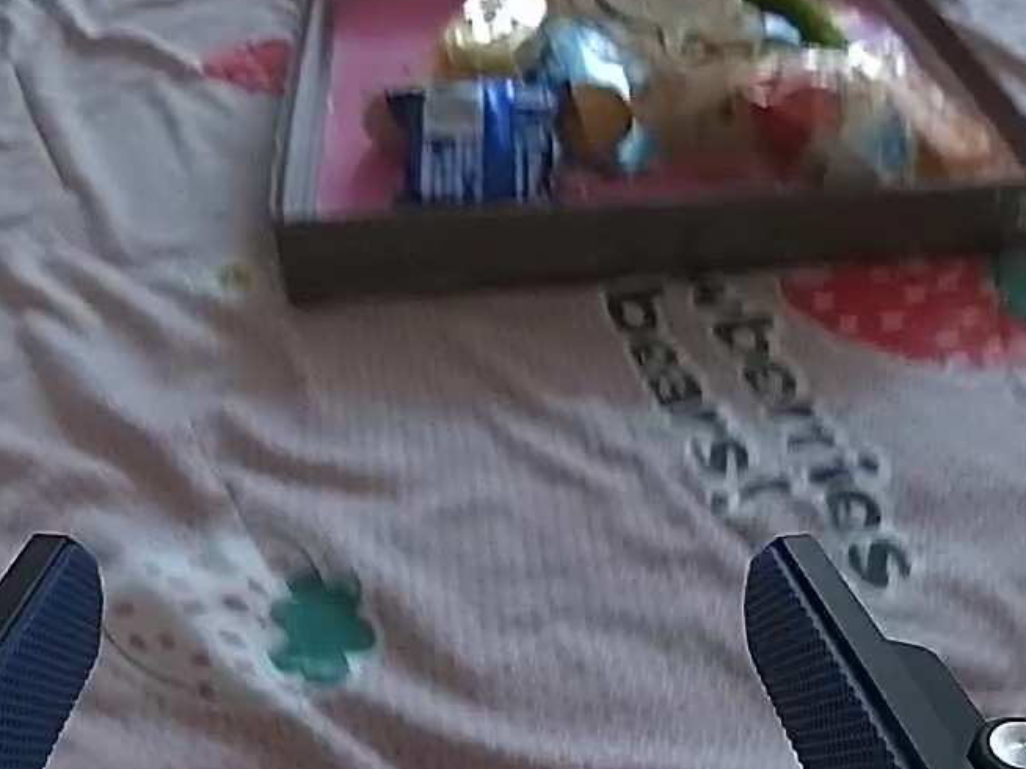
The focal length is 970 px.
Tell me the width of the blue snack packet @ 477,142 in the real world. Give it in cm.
About 5.3 cm
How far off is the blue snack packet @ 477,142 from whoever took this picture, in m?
About 0.331 m
